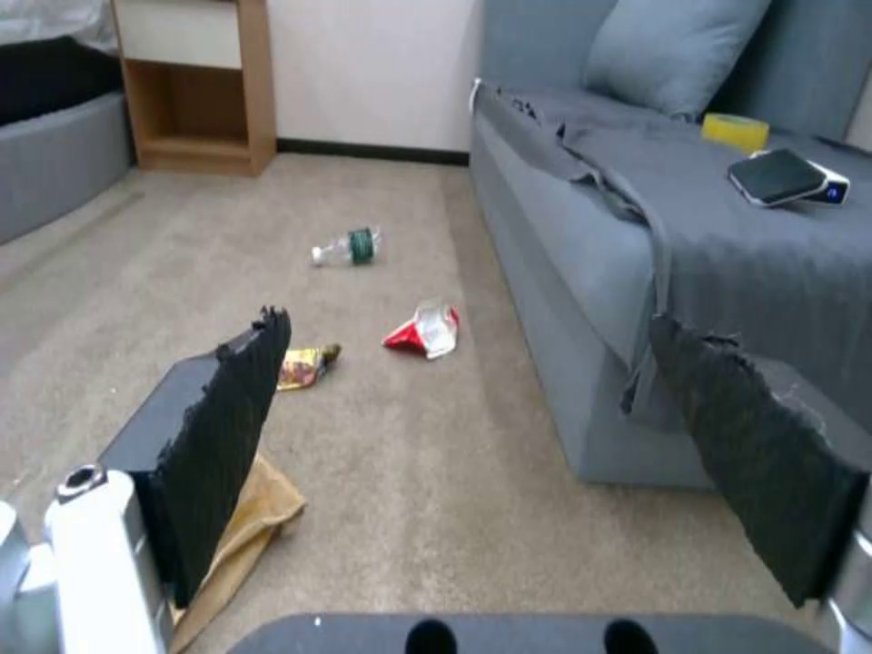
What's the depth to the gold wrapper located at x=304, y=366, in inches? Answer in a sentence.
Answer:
The camera is separated from the gold wrapper located at x=304, y=366 by 30.3 in.
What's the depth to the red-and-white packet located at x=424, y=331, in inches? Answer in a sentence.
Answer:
The camera is separated from the red-and-white packet located at x=424, y=331 by 33.5 in.
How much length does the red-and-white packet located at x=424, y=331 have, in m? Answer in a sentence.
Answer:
The length of the red-and-white packet located at x=424, y=331 is about 0.126 m.
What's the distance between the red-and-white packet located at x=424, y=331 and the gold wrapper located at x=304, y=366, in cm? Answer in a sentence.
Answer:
The 3D distance between the red-and-white packet located at x=424, y=331 and the gold wrapper located at x=304, y=366 comes to 22.6 cm.
